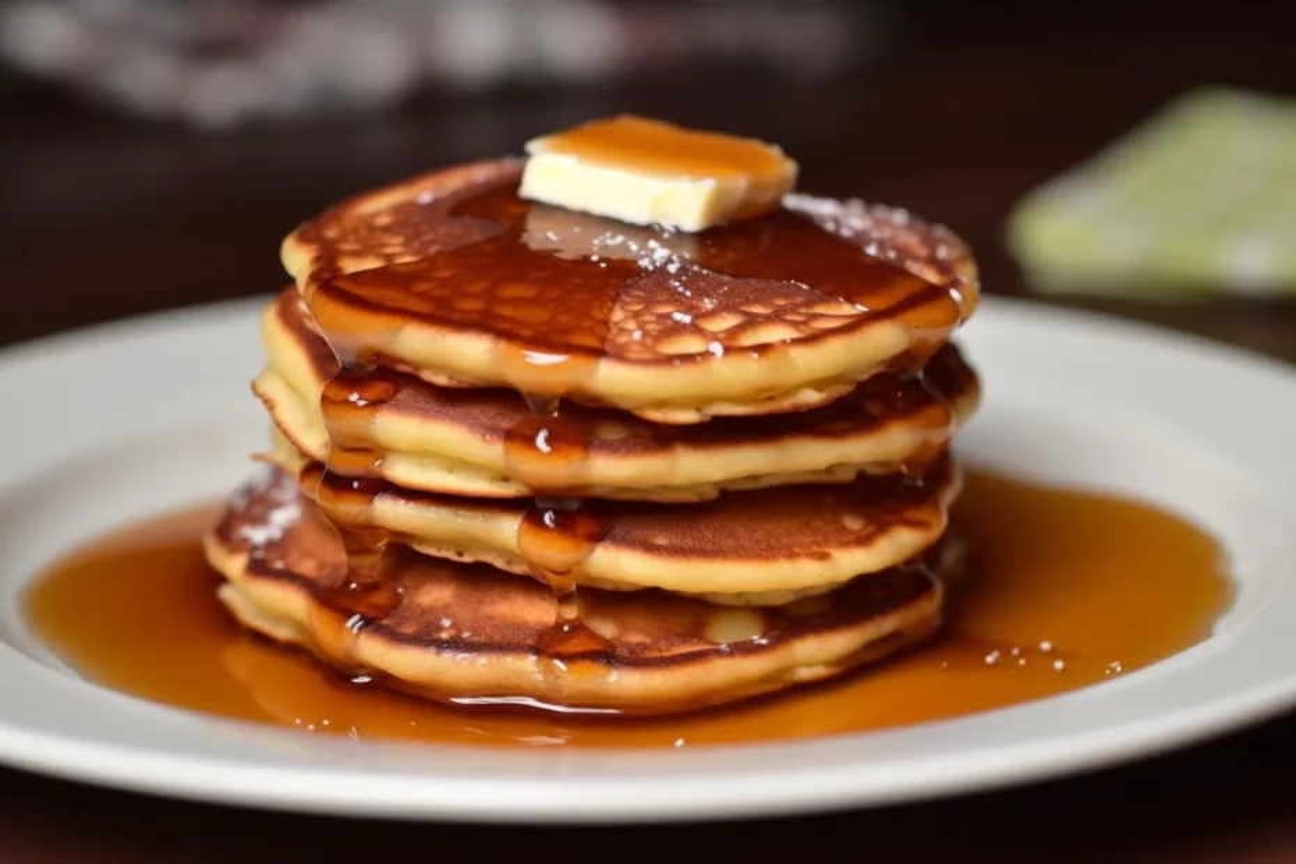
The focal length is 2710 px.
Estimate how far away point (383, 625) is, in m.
0.41
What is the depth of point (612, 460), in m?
0.39
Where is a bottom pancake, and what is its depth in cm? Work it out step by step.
Location: (519, 616)
Endpoints: (223, 588), (931, 633)
Span in pixels = √((931 - 223)² + (633 - 588)²) = 709 px
True span ≈ 10.6 cm
Depth = focal length × true span / span in pixels = 2710 × 10.6 / 709 = 40.5 cm
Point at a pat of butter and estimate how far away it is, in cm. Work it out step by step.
Location: (655, 174)
Endpoints: (527, 166), (795, 183)
Span in pixels = √((795 - 527)² + (183 - 166)²) = 269 px
True span ≈ 4.3 cm
Depth = focal length × true span / span in pixels = 2710 × 4.3 / 269 = 43.3 cm
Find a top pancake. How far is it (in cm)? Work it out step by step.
Location: (627, 294)
Endpoints: (293, 278), (967, 311)
Span in pixels = √((967 - 293)² + (311 - 278)²) = 675 px
True span ≈ 10.1 cm
Depth = focal length × true span / span in pixels = 2710 × 10.1 / 675 = 40.5 cm
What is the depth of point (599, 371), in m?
0.38
